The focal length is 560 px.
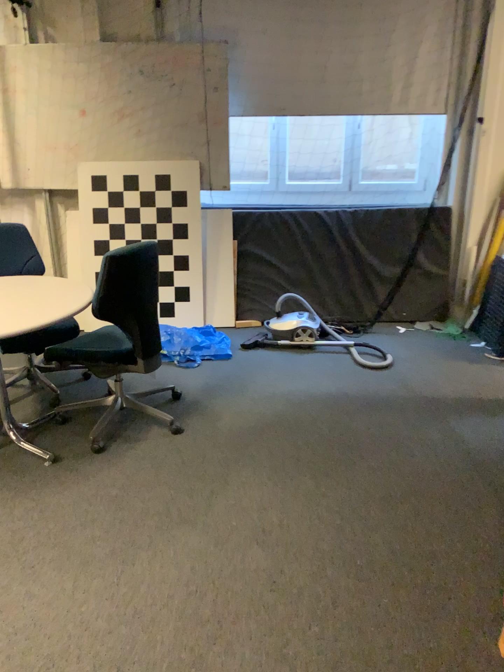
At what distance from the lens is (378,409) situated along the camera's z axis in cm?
308

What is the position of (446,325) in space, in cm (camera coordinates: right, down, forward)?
(152, -2, 433)

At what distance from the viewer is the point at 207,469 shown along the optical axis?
8.37 feet

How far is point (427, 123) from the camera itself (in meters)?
4.53

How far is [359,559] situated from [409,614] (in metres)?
0.27

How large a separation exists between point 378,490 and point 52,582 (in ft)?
4.34

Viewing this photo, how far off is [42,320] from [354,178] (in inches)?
127

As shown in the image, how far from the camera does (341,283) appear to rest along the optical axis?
14.4 ft

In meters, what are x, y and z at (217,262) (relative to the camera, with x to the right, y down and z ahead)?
(-0.26, -0.52, 4.35)

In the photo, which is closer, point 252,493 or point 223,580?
point 223,580

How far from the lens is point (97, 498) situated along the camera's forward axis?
234 cm

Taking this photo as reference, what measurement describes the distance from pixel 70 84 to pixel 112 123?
0.40 m

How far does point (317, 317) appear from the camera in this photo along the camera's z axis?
4.39 m

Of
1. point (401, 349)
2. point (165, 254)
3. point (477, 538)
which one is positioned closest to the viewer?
point (477, 538)

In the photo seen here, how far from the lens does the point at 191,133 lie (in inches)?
163

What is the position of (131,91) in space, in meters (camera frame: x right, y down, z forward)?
(-0.87, -1.73, 4.07)

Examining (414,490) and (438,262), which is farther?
(438,262)

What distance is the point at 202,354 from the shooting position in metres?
3.74

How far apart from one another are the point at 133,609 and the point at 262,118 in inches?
151

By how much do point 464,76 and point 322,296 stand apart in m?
1.86

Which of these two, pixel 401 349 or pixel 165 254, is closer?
pixel 401 349

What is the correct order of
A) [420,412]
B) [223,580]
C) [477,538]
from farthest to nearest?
[420,412], [477,538], [223,580]

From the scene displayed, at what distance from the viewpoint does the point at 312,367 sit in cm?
362
